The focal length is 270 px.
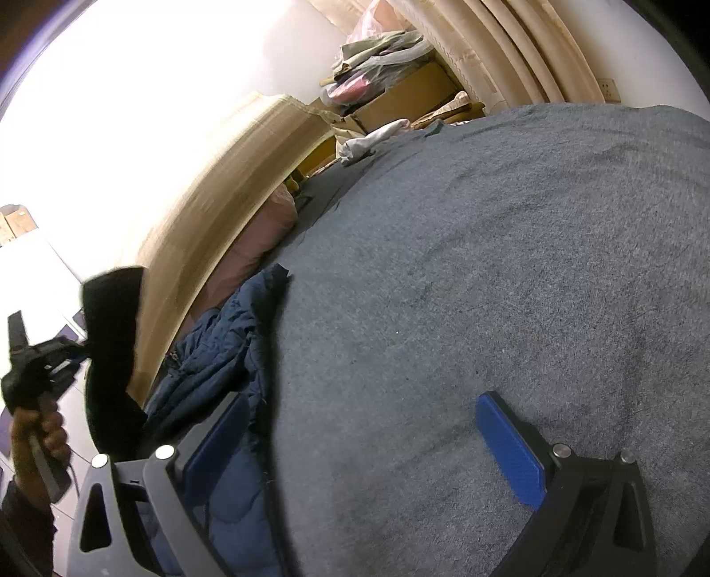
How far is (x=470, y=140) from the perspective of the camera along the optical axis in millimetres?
339

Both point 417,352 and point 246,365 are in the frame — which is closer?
point 417,352

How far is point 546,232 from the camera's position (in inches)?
5.81

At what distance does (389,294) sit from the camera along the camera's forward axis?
0.215 m

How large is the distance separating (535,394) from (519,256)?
0.309 ft

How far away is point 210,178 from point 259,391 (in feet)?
1.820

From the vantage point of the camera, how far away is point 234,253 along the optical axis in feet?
2.116

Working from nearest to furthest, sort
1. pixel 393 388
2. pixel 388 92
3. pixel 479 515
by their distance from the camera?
1. pixel 479 515
2. pixel 393 388
3. pixel 388 92

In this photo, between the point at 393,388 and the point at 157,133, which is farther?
the point at 157,133

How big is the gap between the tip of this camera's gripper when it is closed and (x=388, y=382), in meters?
0.037

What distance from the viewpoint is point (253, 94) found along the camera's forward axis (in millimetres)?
640

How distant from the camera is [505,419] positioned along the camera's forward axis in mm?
81

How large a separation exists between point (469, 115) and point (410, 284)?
43.53 inches

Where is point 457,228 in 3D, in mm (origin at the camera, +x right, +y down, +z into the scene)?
(83, -70, 210)

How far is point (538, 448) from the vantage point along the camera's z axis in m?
0.063

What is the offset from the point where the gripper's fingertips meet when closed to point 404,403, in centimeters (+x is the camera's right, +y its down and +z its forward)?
(2.5, 1.4, 1.5)

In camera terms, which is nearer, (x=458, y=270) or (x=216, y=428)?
(x=216, y=428)

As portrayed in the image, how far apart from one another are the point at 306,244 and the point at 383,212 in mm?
170

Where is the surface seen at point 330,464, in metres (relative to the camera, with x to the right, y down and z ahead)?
(-0.017, 0.091, 0.144)

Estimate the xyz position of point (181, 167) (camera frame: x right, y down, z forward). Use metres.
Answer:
(-0.525, -0.429, 0.594)

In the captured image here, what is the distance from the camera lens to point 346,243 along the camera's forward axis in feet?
1.113

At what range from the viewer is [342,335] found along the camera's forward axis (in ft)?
0.726

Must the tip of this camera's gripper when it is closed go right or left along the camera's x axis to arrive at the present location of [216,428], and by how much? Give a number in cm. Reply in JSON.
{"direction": "left", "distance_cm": 5.2}

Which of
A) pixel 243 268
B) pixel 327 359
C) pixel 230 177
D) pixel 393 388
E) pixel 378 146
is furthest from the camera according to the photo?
pixel 378 146

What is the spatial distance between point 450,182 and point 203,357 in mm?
378

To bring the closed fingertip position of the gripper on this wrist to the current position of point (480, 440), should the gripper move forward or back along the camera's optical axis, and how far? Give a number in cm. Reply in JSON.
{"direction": "back", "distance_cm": 2.5}

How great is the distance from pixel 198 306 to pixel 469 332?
726mm
